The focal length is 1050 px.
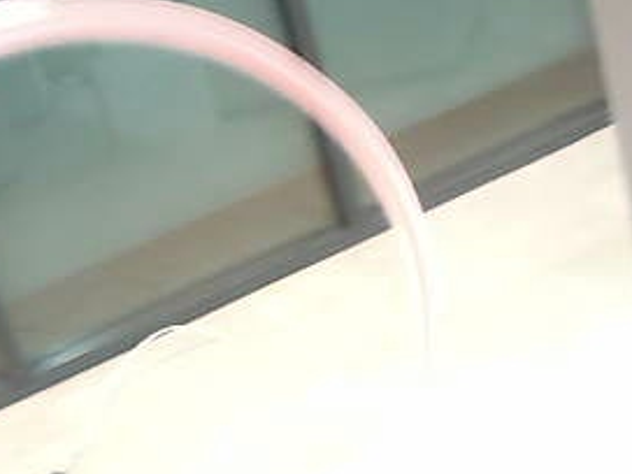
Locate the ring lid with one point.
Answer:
(128, 19)

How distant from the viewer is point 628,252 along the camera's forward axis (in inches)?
106.82

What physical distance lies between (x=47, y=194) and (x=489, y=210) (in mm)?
1280

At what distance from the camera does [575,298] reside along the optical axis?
2576mm

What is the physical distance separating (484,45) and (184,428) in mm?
1546

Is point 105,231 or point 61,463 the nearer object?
point 61,463

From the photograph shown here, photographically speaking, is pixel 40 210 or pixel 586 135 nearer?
pixel 40 210

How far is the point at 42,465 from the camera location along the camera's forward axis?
248.0 cm

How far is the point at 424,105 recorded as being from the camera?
324.6 centimetres

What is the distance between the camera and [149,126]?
2.90 metres

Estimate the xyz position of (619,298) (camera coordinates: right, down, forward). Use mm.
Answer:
(690, 139, 2523)

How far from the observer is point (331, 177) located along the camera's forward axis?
3.15m

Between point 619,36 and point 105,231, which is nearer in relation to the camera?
point 619,36

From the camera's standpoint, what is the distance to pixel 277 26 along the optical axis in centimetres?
299.7

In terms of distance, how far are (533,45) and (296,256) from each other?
100.4cm

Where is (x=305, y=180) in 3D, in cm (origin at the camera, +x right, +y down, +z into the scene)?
(-3.1, -17.0, 314.9)

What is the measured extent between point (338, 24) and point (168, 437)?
1.30 meters

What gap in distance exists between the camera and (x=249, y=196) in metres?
3.08
